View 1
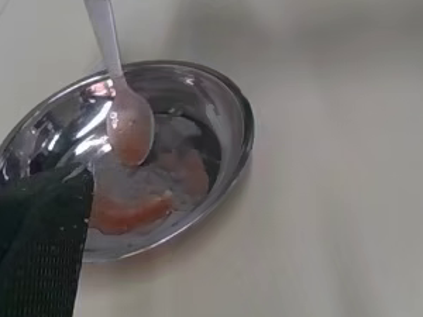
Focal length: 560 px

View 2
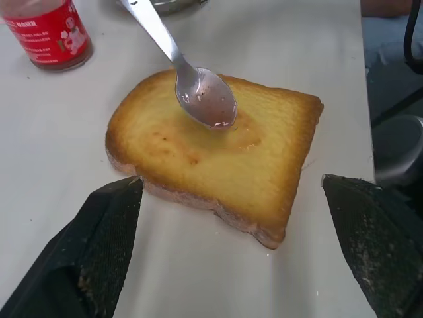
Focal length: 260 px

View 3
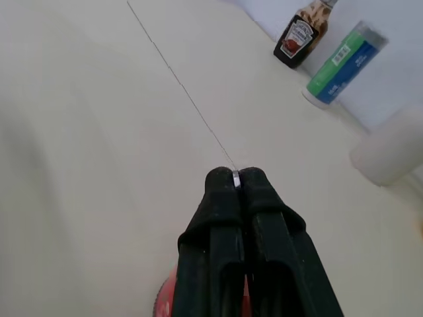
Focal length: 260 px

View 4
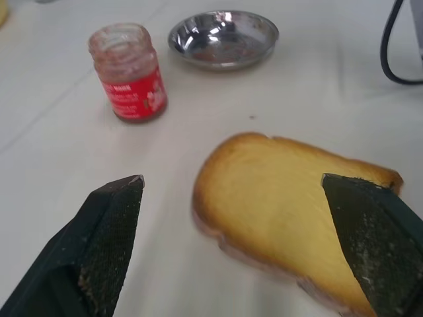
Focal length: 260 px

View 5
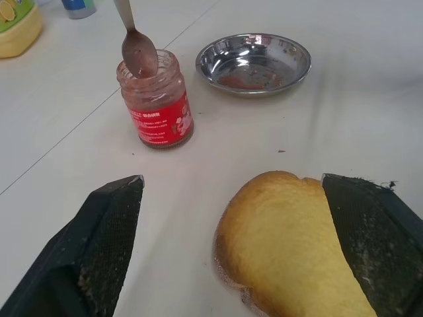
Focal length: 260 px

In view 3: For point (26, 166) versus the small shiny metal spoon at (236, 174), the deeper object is point (26, 166).
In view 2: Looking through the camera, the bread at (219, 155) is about sixteen centimetres away.
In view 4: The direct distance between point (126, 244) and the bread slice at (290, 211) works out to twelve centimetres.
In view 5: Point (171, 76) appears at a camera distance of twenty-one centimetres.
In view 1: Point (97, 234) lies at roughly twenty-eight centimetres from the camera.
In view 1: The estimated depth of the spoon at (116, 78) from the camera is thirty-two centimetres.
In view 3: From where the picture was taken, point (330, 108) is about fifty-two centimetres away.
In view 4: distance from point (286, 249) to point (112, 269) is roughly eleven centimetres
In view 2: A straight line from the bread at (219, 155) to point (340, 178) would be eight centimetres long.
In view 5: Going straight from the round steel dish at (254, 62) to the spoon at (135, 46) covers twenty centimetres.
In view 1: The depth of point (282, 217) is twenty-six centimetres.
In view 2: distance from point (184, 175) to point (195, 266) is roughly five centimetres
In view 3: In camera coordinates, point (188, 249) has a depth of six centimetres.
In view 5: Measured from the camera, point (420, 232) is six centimetres away.
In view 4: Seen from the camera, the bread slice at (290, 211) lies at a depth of seventeen centimetres.
